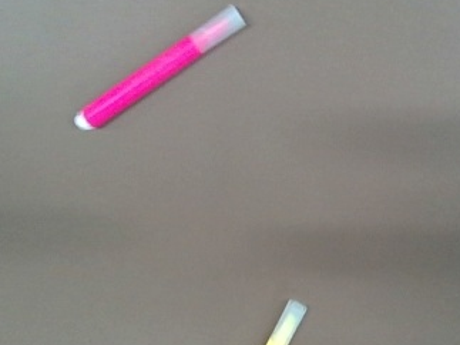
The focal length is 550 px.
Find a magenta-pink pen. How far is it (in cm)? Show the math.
Position in the image: (154, 73)
Edge pixels: (79, 126), (240, 13)
Size in pixels = √((240 - 79)² + (126 - 13)²) = 197 px
Actual size ≈ 13.7 cm
Depth = focal length × actual size / size in pixels = 550 × 13.7 / 197 = 38.2 cm
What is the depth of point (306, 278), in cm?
42.4
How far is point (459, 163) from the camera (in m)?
0.403
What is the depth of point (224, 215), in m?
0.409
